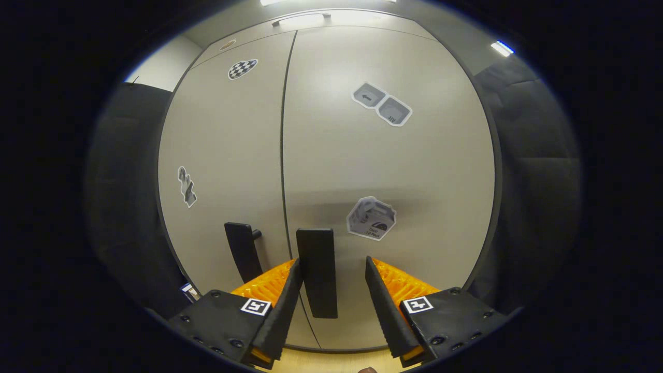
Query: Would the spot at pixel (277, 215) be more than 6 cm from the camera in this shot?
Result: yes
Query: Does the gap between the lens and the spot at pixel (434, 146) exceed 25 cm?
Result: no
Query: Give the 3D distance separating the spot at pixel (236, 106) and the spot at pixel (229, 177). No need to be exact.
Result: 10 cm
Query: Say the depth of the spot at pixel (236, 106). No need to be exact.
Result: 15 cm
